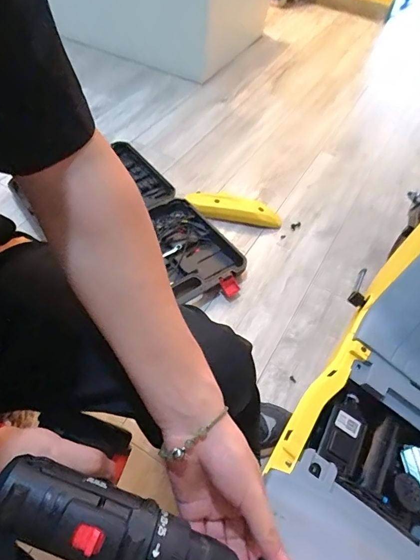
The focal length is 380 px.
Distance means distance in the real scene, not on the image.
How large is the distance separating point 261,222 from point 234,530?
0.908 metres

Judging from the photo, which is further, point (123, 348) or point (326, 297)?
point (326, 297)

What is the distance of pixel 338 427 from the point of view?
557mm

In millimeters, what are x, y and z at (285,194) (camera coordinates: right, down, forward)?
(247, -281, 1259)

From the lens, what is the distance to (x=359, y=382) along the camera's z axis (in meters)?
0.585

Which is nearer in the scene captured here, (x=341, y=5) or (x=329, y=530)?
(x=329, y=530)

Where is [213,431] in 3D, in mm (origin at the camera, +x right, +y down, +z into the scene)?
(3, 120, 298)

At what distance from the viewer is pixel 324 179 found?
4.160ft

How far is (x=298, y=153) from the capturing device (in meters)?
1.213

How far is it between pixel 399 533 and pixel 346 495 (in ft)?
0.258

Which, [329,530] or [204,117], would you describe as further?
[204,117]

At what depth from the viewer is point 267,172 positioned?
4.217ft

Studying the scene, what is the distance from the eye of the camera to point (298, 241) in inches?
44.32

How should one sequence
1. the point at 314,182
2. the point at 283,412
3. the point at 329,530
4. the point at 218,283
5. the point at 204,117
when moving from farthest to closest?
the point at 204,117
the point at 314,182
the point at 218,283
the point at 283,412
the point at 329,530

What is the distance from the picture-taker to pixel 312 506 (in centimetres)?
45.5

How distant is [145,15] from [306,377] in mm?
1452

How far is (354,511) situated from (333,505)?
3.2 cm

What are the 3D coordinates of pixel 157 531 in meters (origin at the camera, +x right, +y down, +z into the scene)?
(-0.036, 0.171, 0.253)

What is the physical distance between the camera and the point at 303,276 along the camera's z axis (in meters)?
1.026

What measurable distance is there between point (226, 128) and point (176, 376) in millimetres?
1242

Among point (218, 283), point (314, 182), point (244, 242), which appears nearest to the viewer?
point (218, 283)

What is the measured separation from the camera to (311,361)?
897 mm

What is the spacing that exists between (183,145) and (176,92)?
202 mm
